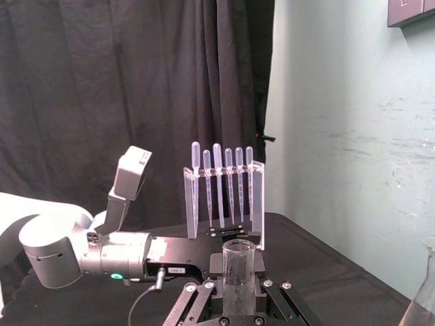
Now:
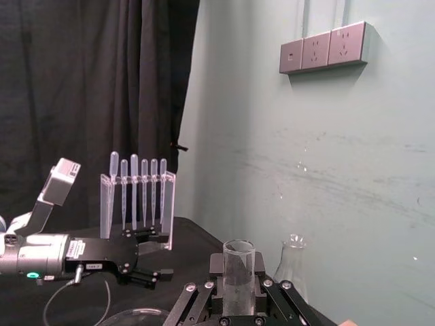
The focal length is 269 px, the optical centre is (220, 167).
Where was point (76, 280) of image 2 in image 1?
[157, 286]
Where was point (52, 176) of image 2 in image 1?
[119, 167]
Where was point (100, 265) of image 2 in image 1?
[183, 270]
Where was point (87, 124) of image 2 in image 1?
[173, 123]
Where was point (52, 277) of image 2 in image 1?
[137, 279]
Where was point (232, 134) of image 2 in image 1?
[326, 116]
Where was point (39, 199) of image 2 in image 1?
[110, 194]
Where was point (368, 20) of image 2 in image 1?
out of view
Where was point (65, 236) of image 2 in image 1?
[145, 235]
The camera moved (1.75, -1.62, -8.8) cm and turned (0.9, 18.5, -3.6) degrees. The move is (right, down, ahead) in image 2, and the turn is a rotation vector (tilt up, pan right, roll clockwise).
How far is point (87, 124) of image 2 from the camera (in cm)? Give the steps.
Match in image 1: (173, 123)
Lens distortion: small
With the camera's turn undone = (173, 123) rotated by (-0.9, -18.5, 3.6) degrees = (78, 116)
Shift in x = 78 − 87 = -9 px, too small to triangulate
Depth ≈ 115.8 cm
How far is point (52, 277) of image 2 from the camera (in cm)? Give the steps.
Match in image 1: (137, 279)
Lens distortion: small
With the camera's turn undone = (137, 279) rotated by (-0.9, -18.5, 3.6) degrees = (17, 295)
Shift in x = 17 − 52 = -35 px
Pixels from centre = 17 − 220 = -203 px
Depth = (focal length × move right − pixels from centre × move ahead) ÷ shift = (269 × 1.75 − (-203) × (-8.8)) ÷ (-35) = (470.75 − 1786.4) ÷ (-35) = -1315.65 ÷ (-35) = 37.6 cm
